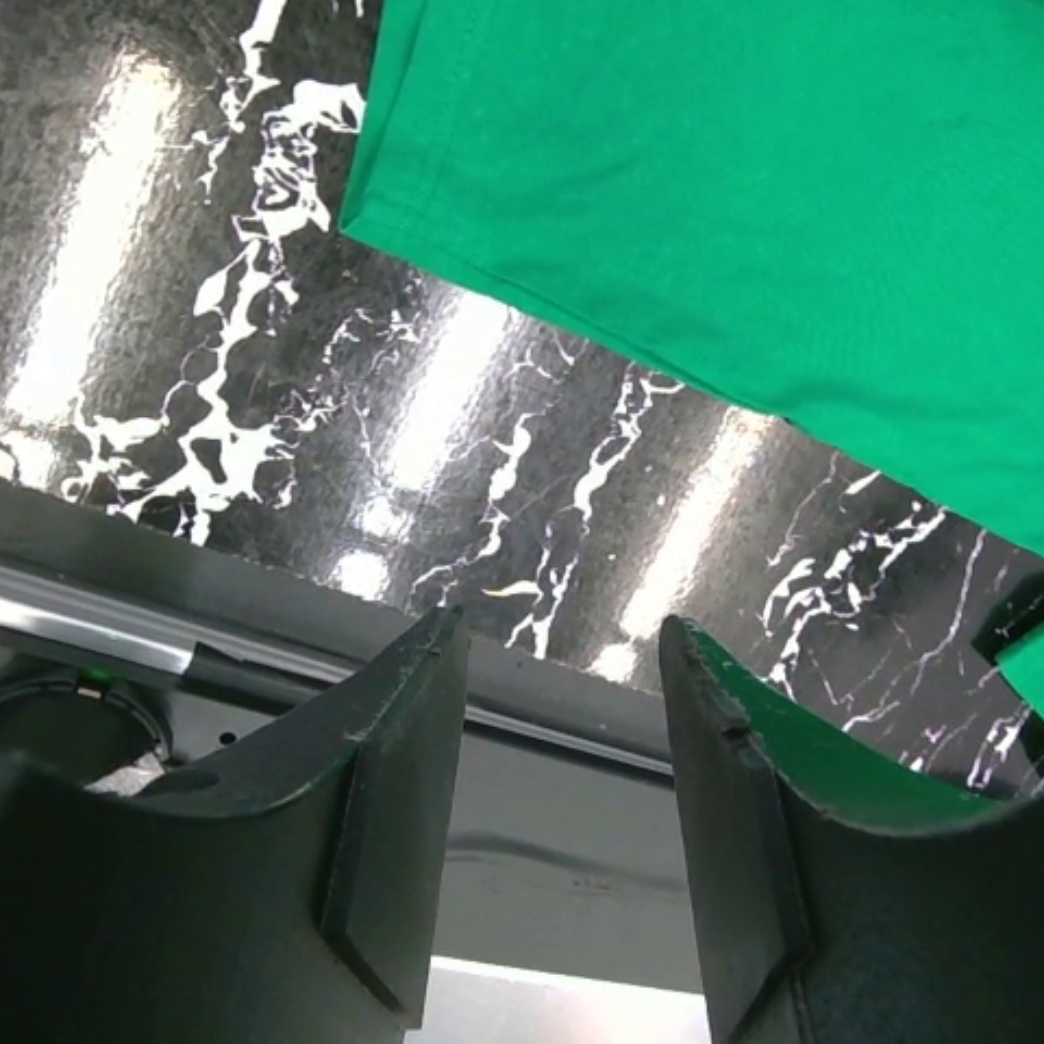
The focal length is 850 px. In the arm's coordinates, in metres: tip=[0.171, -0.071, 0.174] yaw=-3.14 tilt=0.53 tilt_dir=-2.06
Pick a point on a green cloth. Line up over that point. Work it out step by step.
Green cloth: pixel (947, 233)
Spot straight below the gripper: (440, 401)
Gap right in the picture ~ 0.194 m
Gap up in the picture ~ 0.057 m
Picture right, in the arm's axes = (cos(yaw), sin(yaw)) = (cos(-3.14), sin(-3.14)) = (-1.000, -0.002)
Picture up, in the arm's axes = (-sin(yaw), cos(yaw)) = (0.002, -1.000)
Move = gap right * picture right + gap up * picture up = 0.194 * (-1.000, -0.002) + 0.057 * (0.002, -1.000) = (-0.194, -0.057) m
New position = tip + move = (0.171, -0.071) + (-0.194, -0.057) = (-0.023, -0.128) m
Distance to move = sqrt((-0.194)**2 + (-0.057)**2) = 0.202 m
Lined up already (within 0.02 m)? 0.202 >= 0.02, so no
